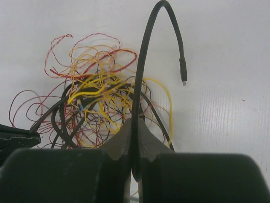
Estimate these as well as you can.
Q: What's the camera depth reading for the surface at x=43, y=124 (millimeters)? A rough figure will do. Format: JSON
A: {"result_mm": 375}
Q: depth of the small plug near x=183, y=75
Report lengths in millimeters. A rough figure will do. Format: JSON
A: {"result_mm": 291}
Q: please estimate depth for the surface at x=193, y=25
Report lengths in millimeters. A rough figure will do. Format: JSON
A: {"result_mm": 309}
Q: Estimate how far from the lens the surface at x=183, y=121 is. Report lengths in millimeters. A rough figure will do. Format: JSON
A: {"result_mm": 297}
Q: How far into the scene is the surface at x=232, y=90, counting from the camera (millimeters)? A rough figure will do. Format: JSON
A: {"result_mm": 281}
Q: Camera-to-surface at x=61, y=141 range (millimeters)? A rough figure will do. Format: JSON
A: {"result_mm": 349}
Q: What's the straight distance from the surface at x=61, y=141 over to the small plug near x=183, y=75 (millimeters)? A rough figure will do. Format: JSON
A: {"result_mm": 282}
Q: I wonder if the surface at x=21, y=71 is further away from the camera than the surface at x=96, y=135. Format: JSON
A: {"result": true}
